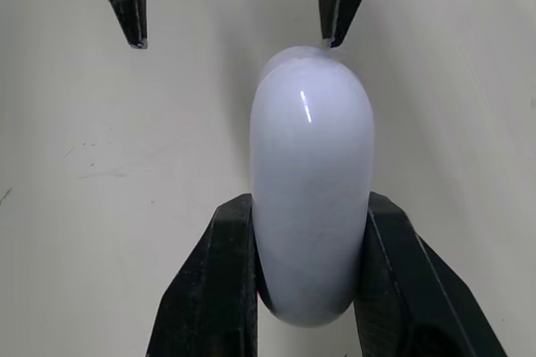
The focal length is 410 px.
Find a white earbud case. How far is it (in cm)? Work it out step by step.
Location: (312, 182)
Endpoints: (250, 186), (370, 186)
Span in the image = 370 - 250 = 120 px
Real span: about 2.1 cm
Distance from the camera = focal length * real span / span in the image = 410 * 2.1 / 120 = 7.2 cm
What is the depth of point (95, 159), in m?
0.20
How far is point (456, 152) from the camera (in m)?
0.21
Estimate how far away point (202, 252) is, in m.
0.07
